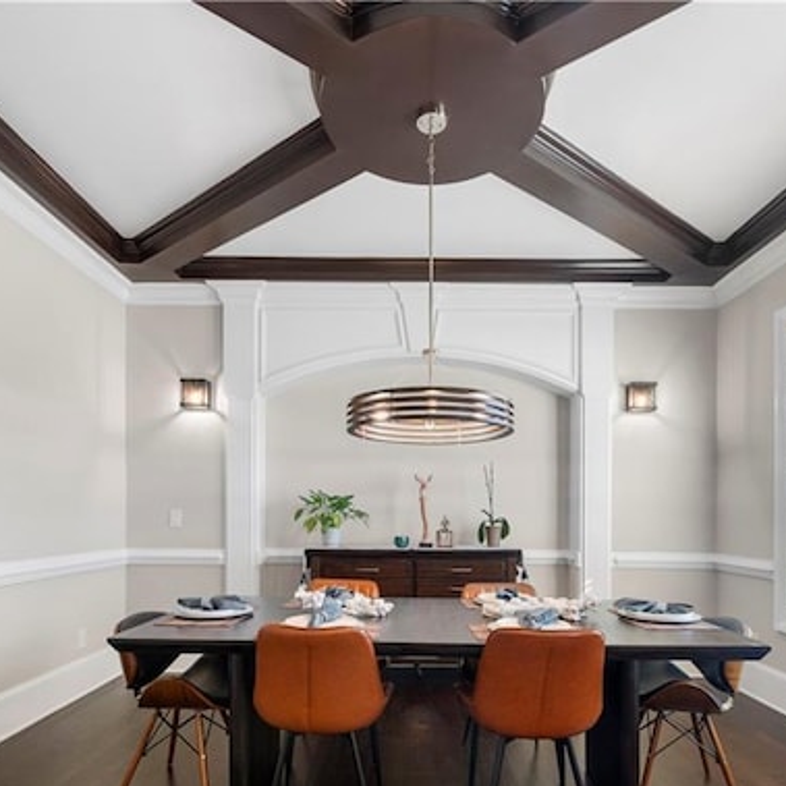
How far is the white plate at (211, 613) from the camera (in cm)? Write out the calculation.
Edge pixels: (171, 613), (253, 614)
Physical size ≈ 33.7 cm
Size in the image = √((253 − 171)² + (614 − 613)²) = 82 px
Focal length ≈ 670 px
Depth = focal length × physical size ÷ size in the image = 670 × 33.7 ÷ 82 = 275.4 cm
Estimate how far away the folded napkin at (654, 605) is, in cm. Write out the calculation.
Edge pixels: (613, 602), (694, 610)
Physical size ≈ 34.7 cm
Size in the image = √((694 − 613)² + (610 − 602)²) = 81 px
Depth = focal length × physical size ÷ size in the image = 670 × 34.7 ÷ 81 = 287.0 cm
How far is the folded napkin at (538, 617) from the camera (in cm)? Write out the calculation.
Edge pixels: (518, 620), (559, 616)
Physical size ≈ 15.2 cm
Size in the image = √((559 − 518)² + (620 − 616)²) = 41 px
Depth = focal length × physical size ÷ size in the image = 670 × 15.2 ÷ 41 = 248.4 cm
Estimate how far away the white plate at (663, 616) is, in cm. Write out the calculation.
Edge pixels: (618, 615), (702, 618)
Physical size ≈ 34.3 cm
Size in the image = √((702 − 618)² + (618 − 615)²) = 84 px
Depth = focal length × physical size ÷ size in the image = 670 × 34.3 ÷ 84 = 273.6 cm
